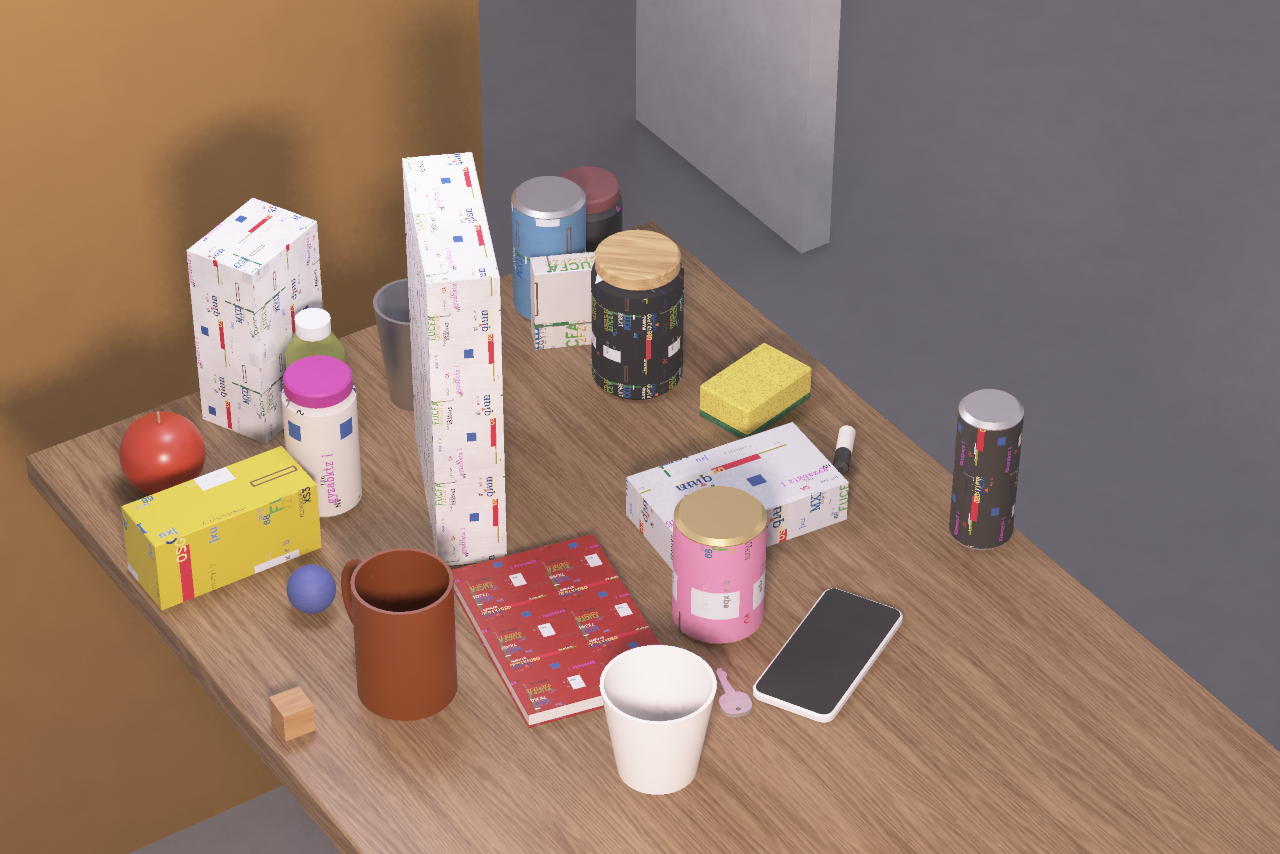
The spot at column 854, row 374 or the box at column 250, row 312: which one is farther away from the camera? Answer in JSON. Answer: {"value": "spot at column 854, row 374"}
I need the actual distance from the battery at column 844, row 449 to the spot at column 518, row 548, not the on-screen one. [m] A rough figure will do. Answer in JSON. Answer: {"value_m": 0.3}
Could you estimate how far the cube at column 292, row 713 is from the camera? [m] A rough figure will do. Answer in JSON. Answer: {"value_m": 2.6}
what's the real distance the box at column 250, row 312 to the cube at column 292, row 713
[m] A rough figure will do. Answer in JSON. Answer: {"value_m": 0.4}
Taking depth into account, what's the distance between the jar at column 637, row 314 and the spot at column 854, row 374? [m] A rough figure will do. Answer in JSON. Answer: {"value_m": 1.5}
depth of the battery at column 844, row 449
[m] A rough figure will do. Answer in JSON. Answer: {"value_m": 2.9}
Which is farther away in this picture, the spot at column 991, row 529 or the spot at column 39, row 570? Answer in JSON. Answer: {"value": "spot at column 39, row 570"}
